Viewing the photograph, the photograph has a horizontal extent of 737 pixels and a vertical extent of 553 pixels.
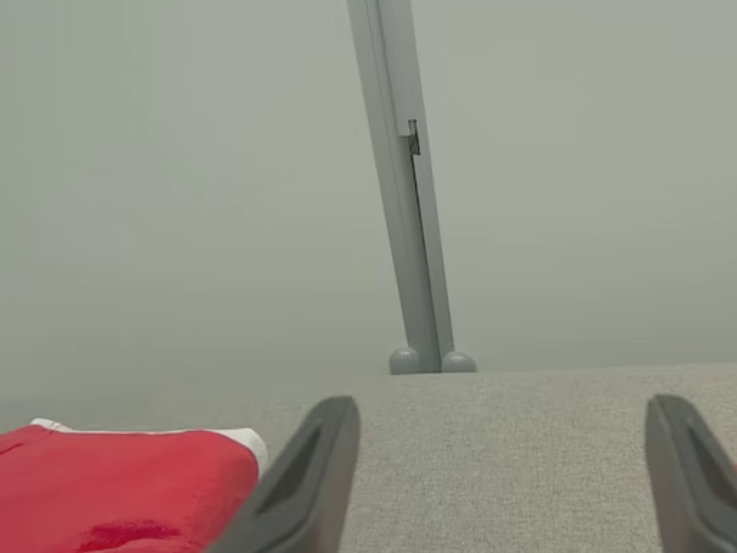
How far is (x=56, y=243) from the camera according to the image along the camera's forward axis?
3.042 ft

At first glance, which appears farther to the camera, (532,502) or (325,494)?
(532,502)

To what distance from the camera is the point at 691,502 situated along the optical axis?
0.08 m

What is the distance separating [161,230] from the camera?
0.89 meters

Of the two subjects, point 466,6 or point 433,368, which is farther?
point 433,368

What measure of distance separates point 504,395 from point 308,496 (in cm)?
40.3

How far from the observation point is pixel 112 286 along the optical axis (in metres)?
0.93

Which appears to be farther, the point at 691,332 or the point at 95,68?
the point at 95,68

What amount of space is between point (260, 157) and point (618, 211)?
1.279ft

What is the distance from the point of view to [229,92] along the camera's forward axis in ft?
2.63

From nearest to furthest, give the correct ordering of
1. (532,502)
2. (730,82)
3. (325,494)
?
(325,494), (532,502), (730,82)

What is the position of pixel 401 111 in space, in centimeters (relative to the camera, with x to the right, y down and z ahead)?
(3.4, -16.9, 75.2)

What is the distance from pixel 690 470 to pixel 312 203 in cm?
75.6

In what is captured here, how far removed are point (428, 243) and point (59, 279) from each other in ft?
1.54

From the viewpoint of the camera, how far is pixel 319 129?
2.595ft

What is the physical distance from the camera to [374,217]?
2.664 feet

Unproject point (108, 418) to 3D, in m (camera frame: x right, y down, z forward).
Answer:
(-0.185, 0.103, 0.535)

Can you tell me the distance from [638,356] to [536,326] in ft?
0.40

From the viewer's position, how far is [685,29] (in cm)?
64.1

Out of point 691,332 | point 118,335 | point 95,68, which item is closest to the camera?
point 691,332

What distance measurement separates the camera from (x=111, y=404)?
567 mm

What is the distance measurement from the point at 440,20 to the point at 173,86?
298mm

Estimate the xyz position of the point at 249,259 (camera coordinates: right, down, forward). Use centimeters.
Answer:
(-13.9, -1.9, 87.0)
